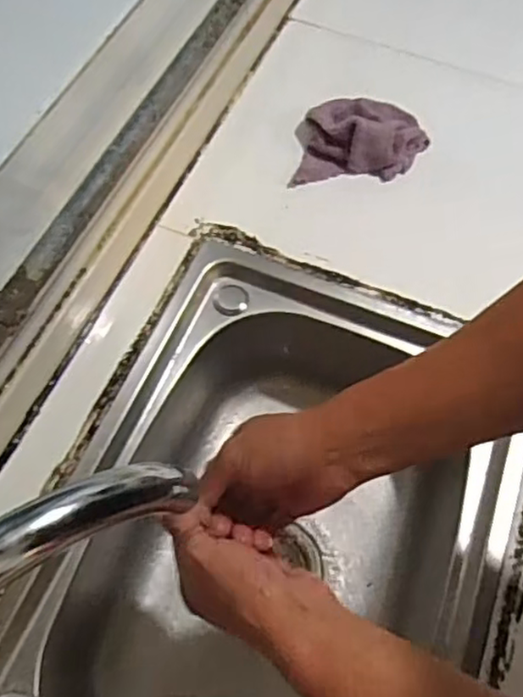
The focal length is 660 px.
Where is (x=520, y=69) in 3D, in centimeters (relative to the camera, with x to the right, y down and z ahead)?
(59.2, -64.0, 147.4)

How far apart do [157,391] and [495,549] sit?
1.119 feet

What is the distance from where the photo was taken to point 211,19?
574mm

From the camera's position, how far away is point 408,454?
425 mm

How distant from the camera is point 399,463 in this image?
16.93 inches

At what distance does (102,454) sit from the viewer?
0.615 m

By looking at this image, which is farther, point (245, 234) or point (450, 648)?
point (245, 234)

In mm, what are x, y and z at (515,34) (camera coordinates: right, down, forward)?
(552, -682, 1395)

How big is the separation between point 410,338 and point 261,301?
160 mm

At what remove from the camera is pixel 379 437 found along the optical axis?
0.421m

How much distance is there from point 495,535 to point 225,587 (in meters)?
0.297

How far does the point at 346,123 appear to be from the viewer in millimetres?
740

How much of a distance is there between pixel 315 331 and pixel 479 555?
0.270 meters

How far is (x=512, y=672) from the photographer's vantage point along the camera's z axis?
1.742 feet

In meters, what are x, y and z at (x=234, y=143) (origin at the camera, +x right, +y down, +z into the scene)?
(-0.030, -0.242, 0.770)

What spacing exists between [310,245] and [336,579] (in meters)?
0.363

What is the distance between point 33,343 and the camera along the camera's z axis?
1.969ft

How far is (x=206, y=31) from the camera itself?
0.564 metres

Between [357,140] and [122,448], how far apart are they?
16.61 inches
